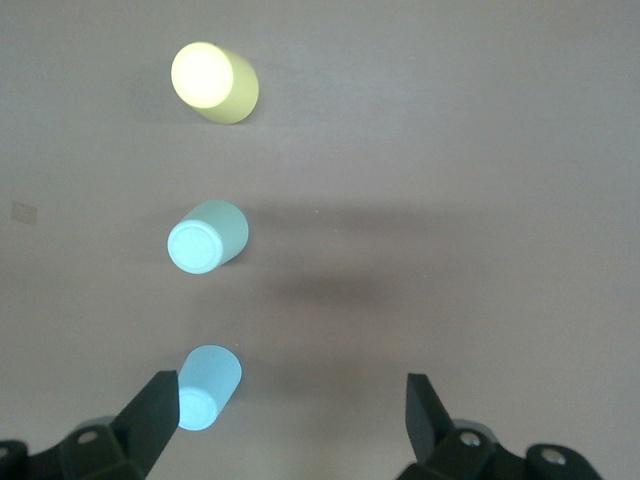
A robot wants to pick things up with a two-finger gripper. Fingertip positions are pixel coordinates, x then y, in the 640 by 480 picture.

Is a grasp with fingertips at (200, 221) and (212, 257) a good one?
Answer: No

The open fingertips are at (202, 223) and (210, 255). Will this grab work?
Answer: No

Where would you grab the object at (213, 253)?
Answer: [[181, 207], [232, 269]]

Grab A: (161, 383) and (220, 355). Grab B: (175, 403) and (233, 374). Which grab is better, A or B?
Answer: B

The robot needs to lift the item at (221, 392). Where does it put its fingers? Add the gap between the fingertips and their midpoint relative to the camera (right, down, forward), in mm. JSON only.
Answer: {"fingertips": [[175, 377], [234, 404]], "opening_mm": 76, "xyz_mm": [-138, 176, 453]}

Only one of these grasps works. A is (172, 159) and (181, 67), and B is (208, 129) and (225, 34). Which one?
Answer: B

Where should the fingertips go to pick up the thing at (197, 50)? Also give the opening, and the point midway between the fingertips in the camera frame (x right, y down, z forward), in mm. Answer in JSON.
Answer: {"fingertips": [[198, 121], [236, 42]], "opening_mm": 83, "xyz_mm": [-103, -155, 375]}

